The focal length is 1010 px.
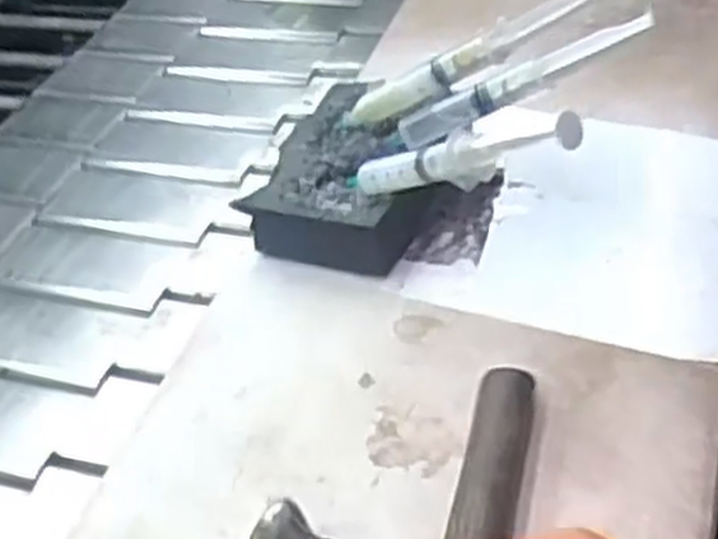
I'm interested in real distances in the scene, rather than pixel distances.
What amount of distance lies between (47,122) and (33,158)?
58 mm

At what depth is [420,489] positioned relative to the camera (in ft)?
1.35

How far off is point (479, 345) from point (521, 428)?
0.06 m

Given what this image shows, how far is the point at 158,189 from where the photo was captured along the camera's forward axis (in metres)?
0.69

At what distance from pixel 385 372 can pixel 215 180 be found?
28.3 centimetres

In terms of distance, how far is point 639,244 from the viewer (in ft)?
1.66

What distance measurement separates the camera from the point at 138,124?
2.514 ft

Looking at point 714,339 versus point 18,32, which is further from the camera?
point 18,32

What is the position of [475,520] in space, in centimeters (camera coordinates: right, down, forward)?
(4.4, 9.5, 37.6)

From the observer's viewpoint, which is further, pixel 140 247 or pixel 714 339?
pixel 140 247

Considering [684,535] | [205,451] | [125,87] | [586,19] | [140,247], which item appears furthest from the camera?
[125,87]

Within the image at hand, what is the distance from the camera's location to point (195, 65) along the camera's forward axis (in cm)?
82.8

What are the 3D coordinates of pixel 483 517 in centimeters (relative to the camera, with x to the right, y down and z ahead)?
(4.7, 9.4, 37.7)

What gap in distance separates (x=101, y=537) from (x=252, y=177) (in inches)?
12.92

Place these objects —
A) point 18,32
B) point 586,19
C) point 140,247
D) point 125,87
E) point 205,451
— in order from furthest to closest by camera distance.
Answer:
point 18,32 > point 125,87 > point 140,247 > point 586,19 > point 205,451

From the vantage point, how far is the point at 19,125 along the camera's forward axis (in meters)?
0.80

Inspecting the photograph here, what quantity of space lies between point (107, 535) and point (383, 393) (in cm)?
13.2

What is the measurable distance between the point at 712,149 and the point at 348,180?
8.10 inches

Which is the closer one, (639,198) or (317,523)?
(317,523)

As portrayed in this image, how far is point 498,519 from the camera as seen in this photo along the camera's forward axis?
0.38m

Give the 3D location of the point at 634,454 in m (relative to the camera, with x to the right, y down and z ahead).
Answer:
(0.114, 0.076, 0.409)

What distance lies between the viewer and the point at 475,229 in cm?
52.7

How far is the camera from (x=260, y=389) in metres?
0.46
